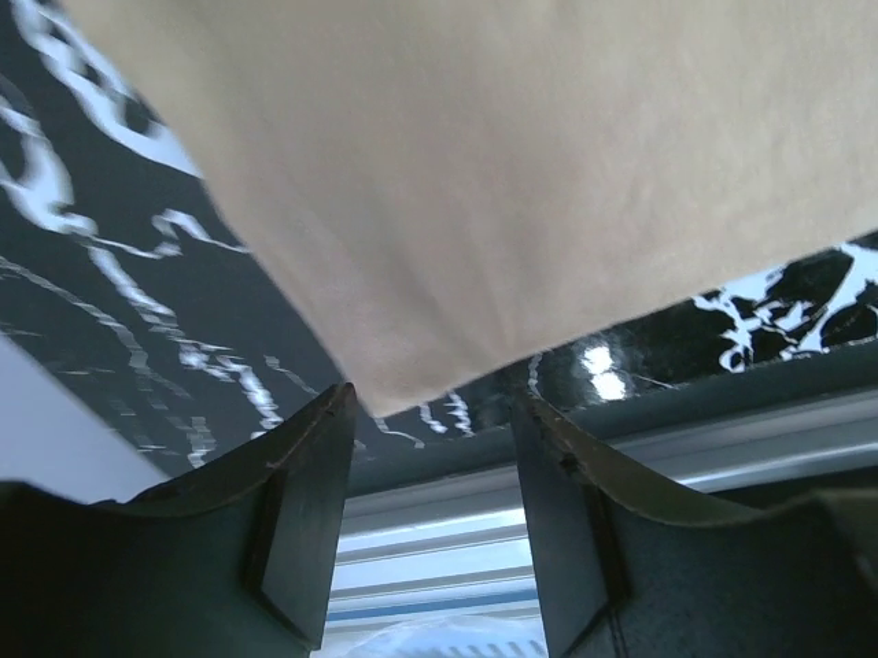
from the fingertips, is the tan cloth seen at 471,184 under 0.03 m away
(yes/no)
no
